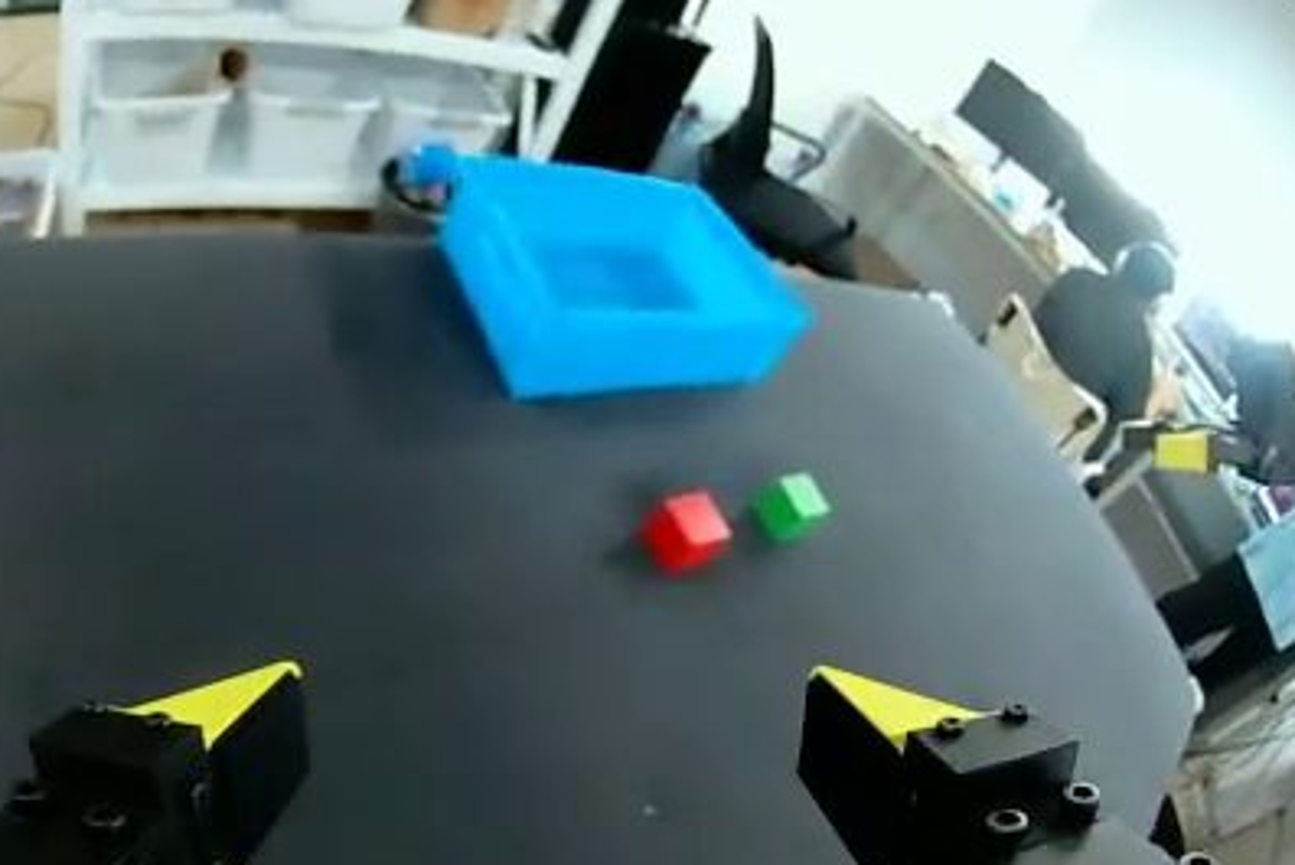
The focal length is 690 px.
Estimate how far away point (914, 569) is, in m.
0.46
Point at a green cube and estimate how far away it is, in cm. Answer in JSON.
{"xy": [791, 507], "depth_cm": 40.7}
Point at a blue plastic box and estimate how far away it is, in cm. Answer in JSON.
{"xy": [608, 279], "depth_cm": 53.9}
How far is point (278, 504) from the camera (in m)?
0.31
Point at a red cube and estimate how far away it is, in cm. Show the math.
Location: (689, 530)
Edges: (650, 549), (723, 512)
Size in pixels = sqrt((723 - 650)**2 + (549 - 512)**2) = 82 px
Real size ~ 4.5 cm
Distance = focal length * real size / size in pixels = 690 * 4.5 / 82 = 37.9 cm
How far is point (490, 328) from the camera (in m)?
0.43
